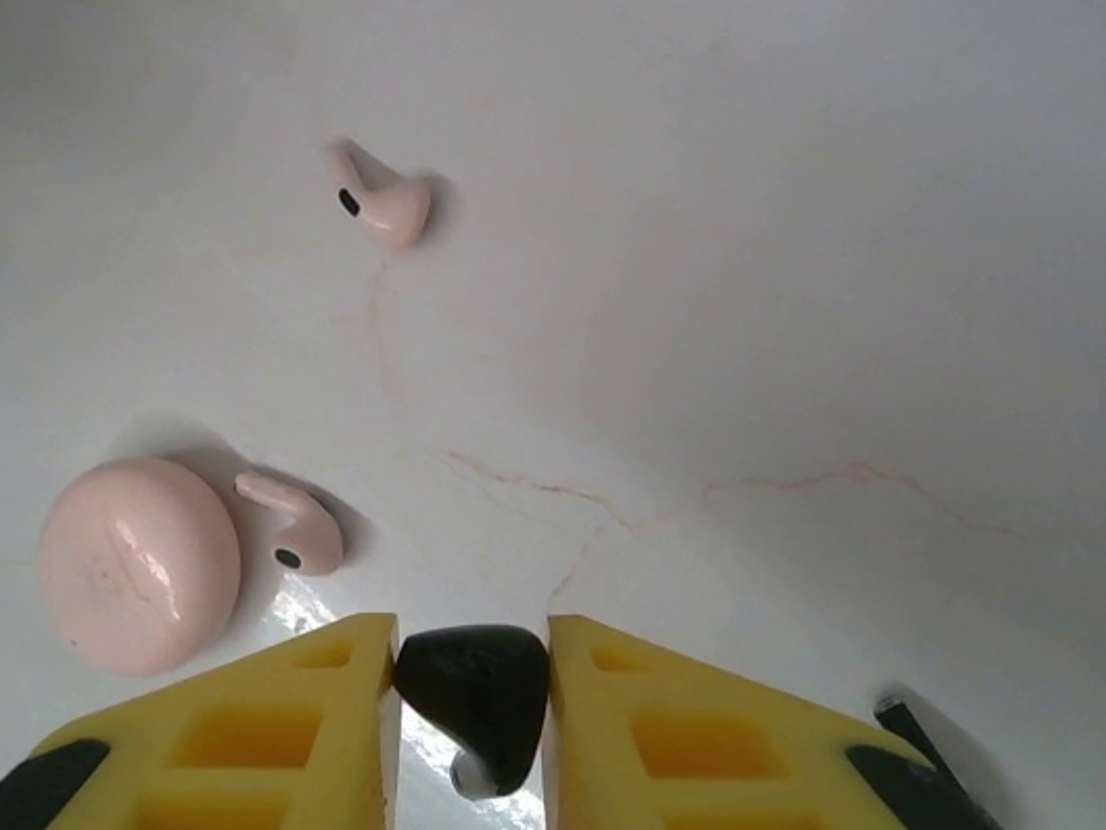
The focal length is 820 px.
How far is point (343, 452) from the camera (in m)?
0.188
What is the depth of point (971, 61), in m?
0.156
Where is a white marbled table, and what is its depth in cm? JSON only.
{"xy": [739, 174], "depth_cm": 16.7}
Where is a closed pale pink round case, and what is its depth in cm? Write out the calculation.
Pixel: (136, 565)
Opposite edges: (140, 458), (140, 674)
Span in pixels = 674 − 458 = 216 px
Physical span ≈ 4.7 cm
Distance = focal length × physical span / span in pixels = 820 × 4.7 / 216 = 17.8 cm
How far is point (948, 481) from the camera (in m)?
0.153
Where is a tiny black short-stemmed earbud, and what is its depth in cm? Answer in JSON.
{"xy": [471, 682], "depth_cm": 8.2}
